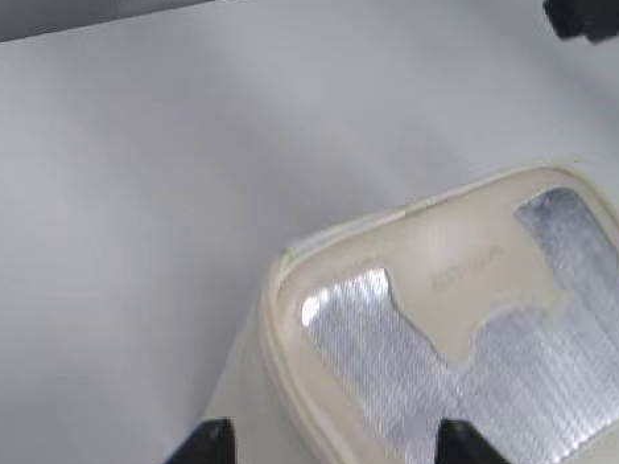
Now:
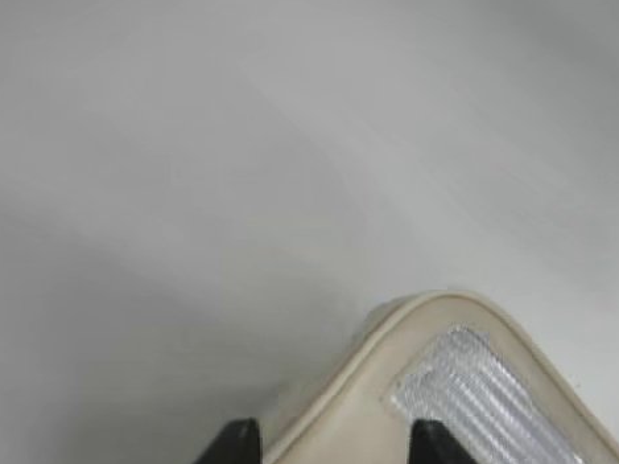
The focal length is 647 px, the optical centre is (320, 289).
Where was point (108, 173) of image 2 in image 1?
[293, 122]
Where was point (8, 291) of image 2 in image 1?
[201, 164]
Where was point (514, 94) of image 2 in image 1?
[609, 185]
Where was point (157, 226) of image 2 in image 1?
[317, 165]
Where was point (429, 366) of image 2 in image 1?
[542, 203]
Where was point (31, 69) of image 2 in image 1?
[260, 45]
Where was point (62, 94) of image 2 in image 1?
[276, 66]
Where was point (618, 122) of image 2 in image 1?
out of view
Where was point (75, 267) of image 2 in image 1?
[252, 168]
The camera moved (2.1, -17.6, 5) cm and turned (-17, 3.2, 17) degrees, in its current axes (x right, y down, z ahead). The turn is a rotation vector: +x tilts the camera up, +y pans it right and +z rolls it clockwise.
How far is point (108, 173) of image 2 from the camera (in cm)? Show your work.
Match in image 1: (293, 122)
Lens distortion: small
Without the rotation = (293, 122) rotated by (17, -3.2, -17) degrees = (166, -82)
Disparity in y = -82 - 173 = -255 px
Pixels from centre = -82 - 289 = -371 px
Depth = (focal length * move down - pixels from centre * move ahead) / disparity = (647 * (-17.6) - (-371) * 5) / (-255) = (-11387.2 - (-1855)) / (-255) = -9532.2 / (-255) = 37.4 cm
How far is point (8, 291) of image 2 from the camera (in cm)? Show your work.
Match in image 1: (201, 164)
Lens distortion: small
Without the rotation = (201, 164) rotated by (17, -3.2, -17) degrees = (84, -1)
Disparity in y = -1 - 291 = -292 px
Pixels from centre = -1 - 289 = -290 px
Depth = (focal length * move down - pixels from centre * move ahead) / disparity = (647 * (-17.6) - (-290) * 5) / (-292) = (-11387.2 - (-1450)) / (-292) = -9937.2 / (-292) = 34.0 cm
